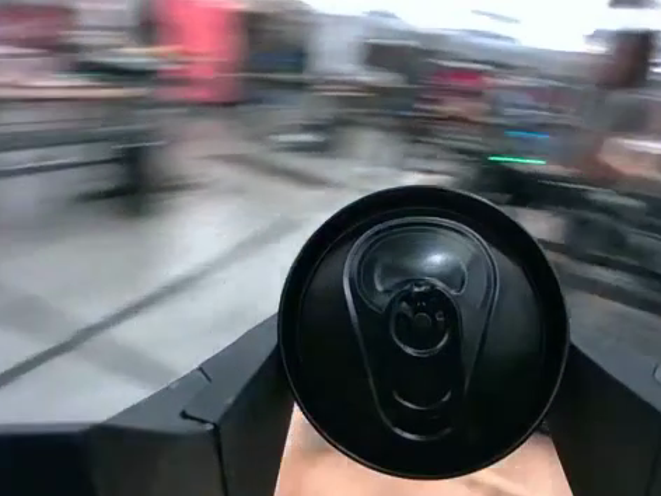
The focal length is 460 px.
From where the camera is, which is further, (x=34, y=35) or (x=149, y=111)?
(x=149, y=111)

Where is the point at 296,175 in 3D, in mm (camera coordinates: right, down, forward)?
(-373, -814, 5208)

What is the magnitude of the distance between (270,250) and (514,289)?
3.35 metres

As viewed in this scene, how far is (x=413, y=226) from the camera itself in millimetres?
93

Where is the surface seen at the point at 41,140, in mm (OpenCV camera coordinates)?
(-1989, -740, 3320)

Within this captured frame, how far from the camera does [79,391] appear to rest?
74.98 inches

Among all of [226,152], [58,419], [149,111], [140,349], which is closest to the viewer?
[58,419]

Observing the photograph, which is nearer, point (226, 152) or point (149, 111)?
point (149, 111)

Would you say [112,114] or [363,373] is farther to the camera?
[112,114]

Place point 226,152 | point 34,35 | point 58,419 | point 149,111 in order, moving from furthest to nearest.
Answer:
point 226,152 > point 149,111 > point 34,35 > point 58,419

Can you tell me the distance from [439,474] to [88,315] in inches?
102.75

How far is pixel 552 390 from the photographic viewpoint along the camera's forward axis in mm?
81

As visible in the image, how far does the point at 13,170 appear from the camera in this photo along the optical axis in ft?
10.93

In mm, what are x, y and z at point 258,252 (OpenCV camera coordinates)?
(-510, 37, 3344)

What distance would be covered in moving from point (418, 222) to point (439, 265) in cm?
1.0

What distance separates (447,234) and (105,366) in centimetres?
225.8

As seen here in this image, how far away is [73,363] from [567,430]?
2.32 meters

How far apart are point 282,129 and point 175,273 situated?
275.4cm

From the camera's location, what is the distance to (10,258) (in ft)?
8.98

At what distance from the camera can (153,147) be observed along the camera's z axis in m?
3.56

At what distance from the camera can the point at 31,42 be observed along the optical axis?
11.237ft

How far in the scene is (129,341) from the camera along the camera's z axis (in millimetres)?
2234

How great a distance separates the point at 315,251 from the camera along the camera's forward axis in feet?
0.31
